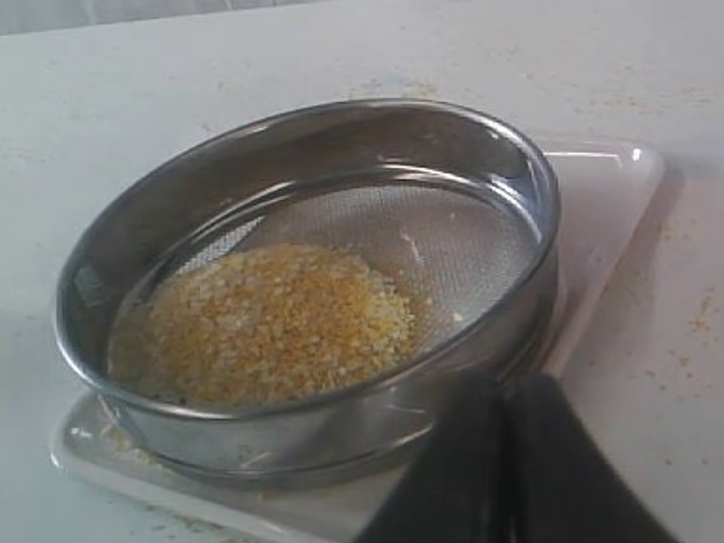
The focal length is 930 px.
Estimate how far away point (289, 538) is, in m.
0.316
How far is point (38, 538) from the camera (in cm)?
34.5
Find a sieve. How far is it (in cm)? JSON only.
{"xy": [436, 191], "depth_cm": 46.9}
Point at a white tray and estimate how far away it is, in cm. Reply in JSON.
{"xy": [608, 176], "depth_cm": 46.6}
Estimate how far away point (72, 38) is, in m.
0.808
